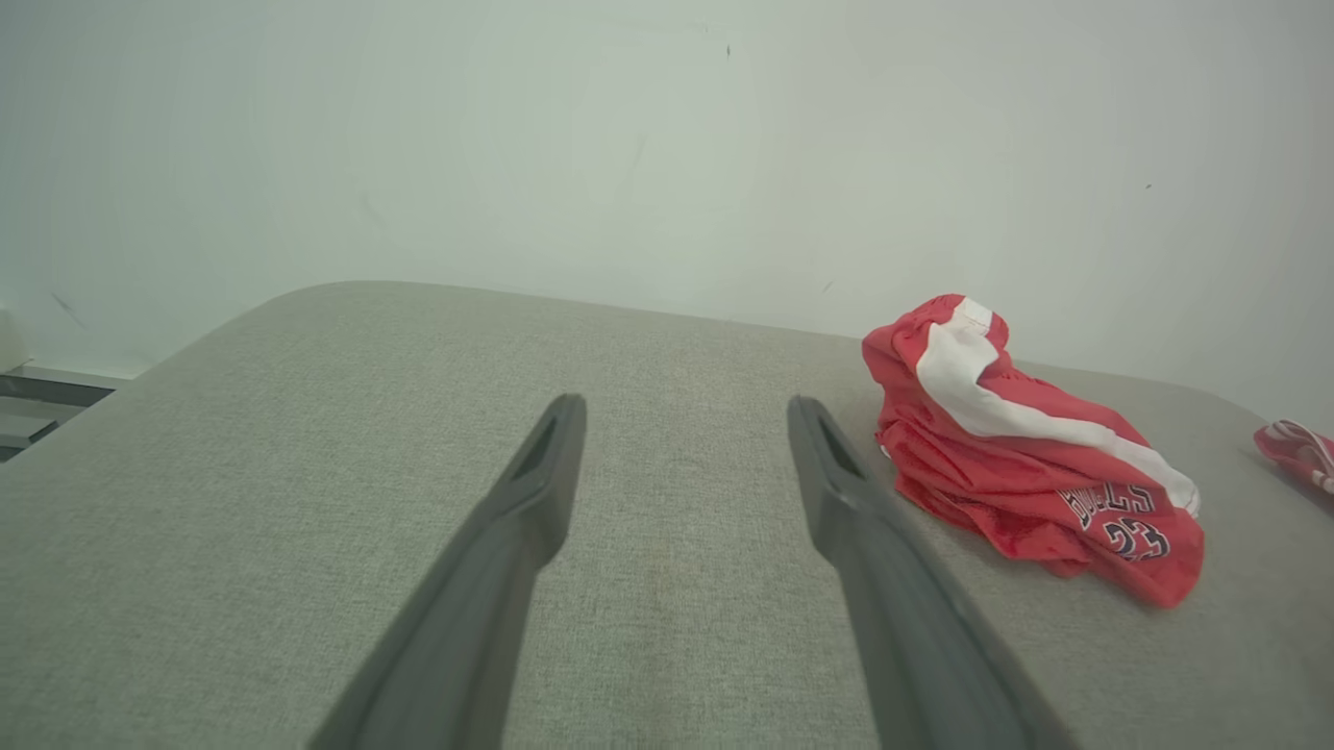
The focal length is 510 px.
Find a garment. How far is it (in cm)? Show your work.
Position in the image: (1027, 459)
Endpoints: (867, 336), (1184, 597)
Size in pixels = √((1184 − 867)² + (597 − 336)²) = 411 px
Actual size ≈ 20.5 cm
Distance from the camera = focal length × actual size ÷ size in pixels = 510 × 20.5 ÷ 411 = 25.4 cm
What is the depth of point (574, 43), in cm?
54.3
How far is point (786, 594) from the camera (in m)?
0.224
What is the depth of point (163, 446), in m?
0.258
